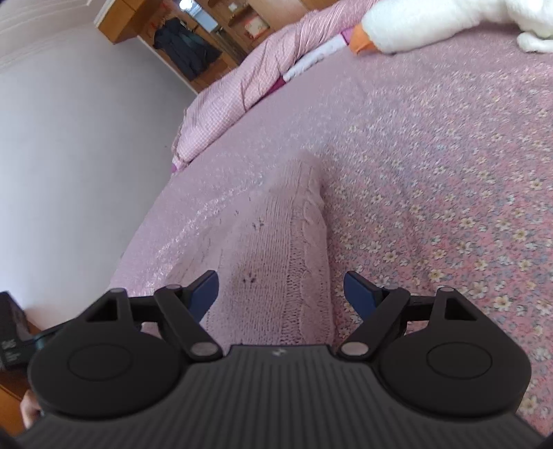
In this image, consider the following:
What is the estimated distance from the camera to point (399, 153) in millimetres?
244

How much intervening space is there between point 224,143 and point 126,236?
1.448m

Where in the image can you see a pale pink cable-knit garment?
(286, 249)

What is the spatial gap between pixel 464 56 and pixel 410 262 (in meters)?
0.350

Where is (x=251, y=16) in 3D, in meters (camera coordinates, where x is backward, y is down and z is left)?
(-2.185, -2.169, 0.314)

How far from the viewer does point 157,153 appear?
91.87 inches

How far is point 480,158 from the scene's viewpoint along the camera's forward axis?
166 mm

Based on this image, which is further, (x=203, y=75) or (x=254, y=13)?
(x=203, y=75)

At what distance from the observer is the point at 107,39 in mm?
2121

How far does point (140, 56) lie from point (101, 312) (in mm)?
3703

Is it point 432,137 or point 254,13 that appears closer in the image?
point 432,137

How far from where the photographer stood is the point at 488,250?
0.409 feet

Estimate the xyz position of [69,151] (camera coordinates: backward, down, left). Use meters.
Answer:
(-1.504, -0.502, 1.698)

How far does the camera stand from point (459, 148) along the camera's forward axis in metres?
0.189

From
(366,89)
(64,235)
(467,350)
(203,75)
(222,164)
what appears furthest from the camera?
(203,75)

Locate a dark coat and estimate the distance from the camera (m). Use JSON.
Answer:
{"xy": [184, 48], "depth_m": 2.410}

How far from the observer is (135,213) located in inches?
74.82

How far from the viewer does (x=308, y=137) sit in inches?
16.45

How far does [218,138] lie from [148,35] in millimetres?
3166
